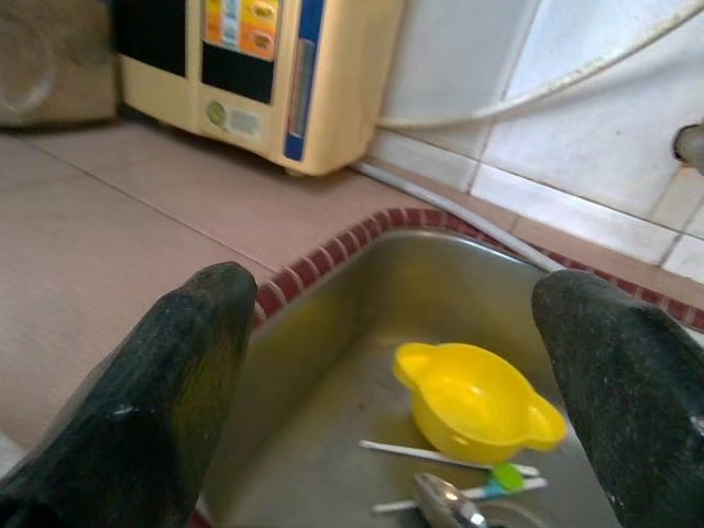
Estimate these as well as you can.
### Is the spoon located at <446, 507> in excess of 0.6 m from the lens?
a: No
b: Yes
a

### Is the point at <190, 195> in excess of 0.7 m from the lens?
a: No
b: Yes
a

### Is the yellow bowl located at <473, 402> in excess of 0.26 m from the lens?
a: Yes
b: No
a

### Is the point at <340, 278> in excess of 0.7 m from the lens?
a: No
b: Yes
a

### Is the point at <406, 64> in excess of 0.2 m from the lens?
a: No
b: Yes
b

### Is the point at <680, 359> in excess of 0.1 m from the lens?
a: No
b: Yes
a

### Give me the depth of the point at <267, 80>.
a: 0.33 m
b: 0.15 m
a

